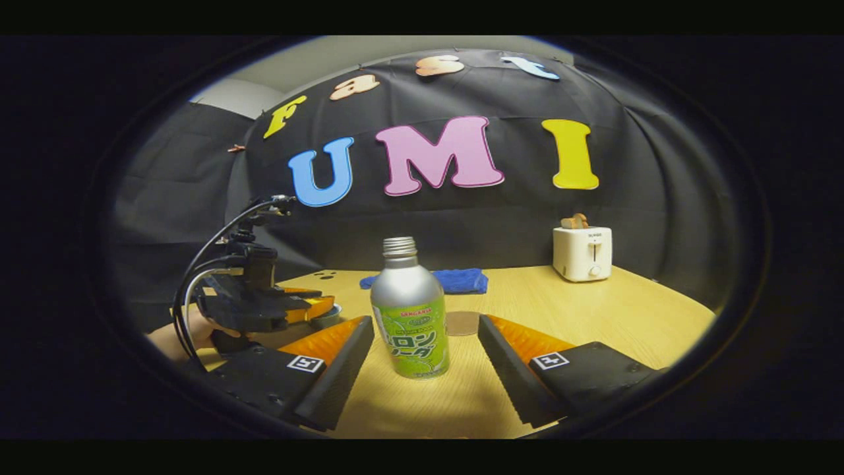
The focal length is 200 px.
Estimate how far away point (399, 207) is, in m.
0.627
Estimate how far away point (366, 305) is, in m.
0.435
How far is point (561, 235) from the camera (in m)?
0.458
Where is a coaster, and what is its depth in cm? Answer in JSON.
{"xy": [461, 320], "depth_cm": 33.2}
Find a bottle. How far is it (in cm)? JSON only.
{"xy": [405, 294], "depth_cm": 15.7}
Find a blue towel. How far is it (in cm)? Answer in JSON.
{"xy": [464, 281], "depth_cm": 51.3}
